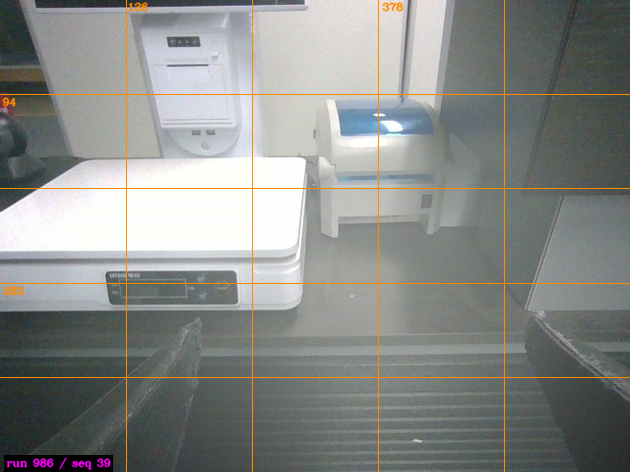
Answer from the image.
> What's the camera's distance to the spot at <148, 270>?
approximately 38.1 cm
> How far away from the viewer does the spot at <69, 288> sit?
approximately 39.1 cm
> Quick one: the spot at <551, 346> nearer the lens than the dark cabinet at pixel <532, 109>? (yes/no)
yes
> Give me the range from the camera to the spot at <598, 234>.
approximately 37.0 cm
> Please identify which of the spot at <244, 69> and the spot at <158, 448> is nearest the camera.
the spot at <158, 448>
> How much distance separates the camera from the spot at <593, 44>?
approximately 25.3 cm
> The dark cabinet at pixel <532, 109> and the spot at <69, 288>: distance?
approximately 44.0 cm
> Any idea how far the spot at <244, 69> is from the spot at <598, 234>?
approximately 53.4 cm
